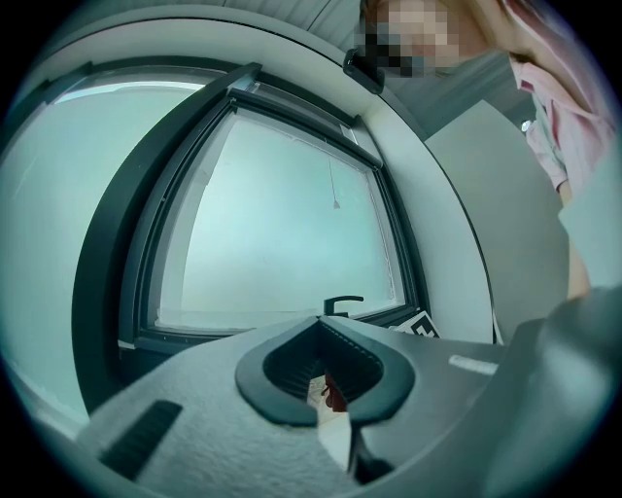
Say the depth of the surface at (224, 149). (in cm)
About 38 cm

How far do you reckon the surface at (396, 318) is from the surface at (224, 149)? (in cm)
About 80 cm

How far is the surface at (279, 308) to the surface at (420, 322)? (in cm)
About 28 cm

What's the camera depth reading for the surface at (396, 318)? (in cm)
About 43 cm

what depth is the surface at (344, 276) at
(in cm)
About 46 cm

